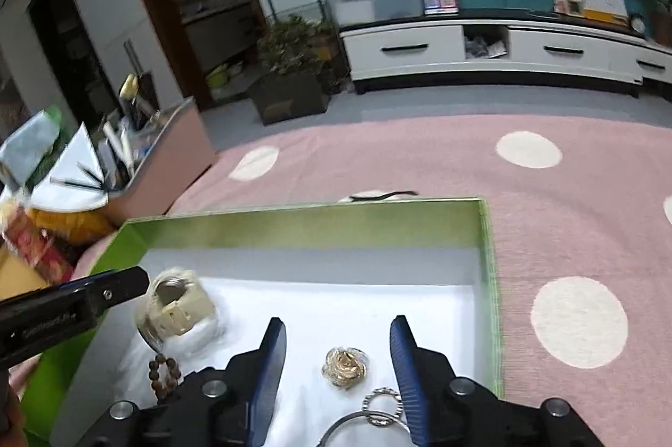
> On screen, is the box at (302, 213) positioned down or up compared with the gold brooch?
up
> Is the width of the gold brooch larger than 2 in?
nope
